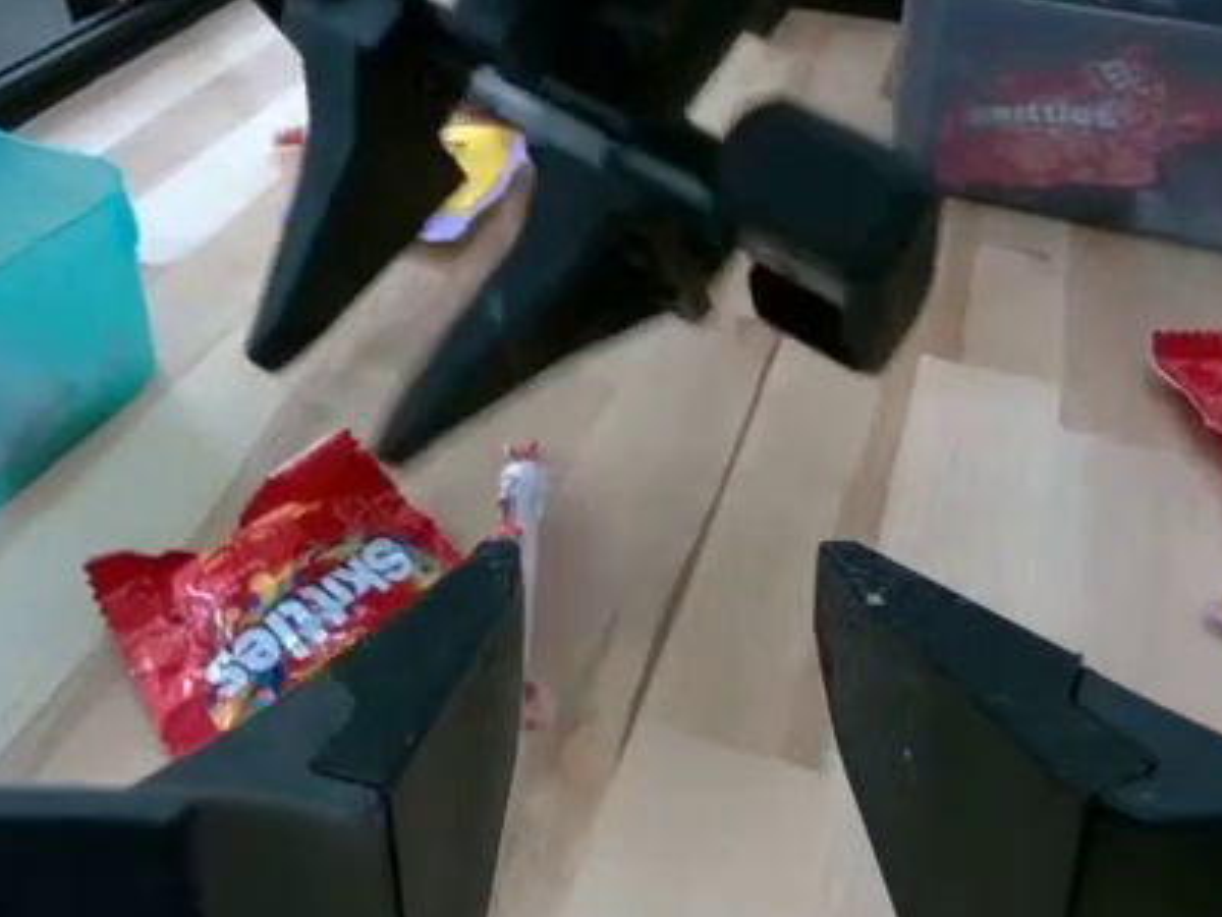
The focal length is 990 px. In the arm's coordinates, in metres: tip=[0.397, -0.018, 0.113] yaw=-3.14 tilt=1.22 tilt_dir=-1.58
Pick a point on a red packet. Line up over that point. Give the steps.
Red packet: pixel (230, 618)
Going straight down, the gripper lands: below the image
Gap right in the image: about -0.092 m
Gap up in the image: about 0.075 m
Image right, in the arm's axes = (cos(yaw), sin(yaw)) = (cos(-3.14), sin(-3.14)) = (-1.000, -0.002)
Image up, in the arm's axes = (-sin(yaw), cos(yaw)) = (0.002, -1.000)
Move = gap right * image right + gap up * image up = -0.092 * (-1.000, -0.002) + 0.075 * (0.002, -1.000) = (0.092, -0.075) m
Target = tip + move = (0.397, -0.018) + (0.092, -0.075) = (0.489, -0.093) m
Length of the move = sqrt(0.092^2 + (-0.075)^2) = 0.119 m
Already lined up (within 0.02 m)? 0.119 >= 0.02, so no
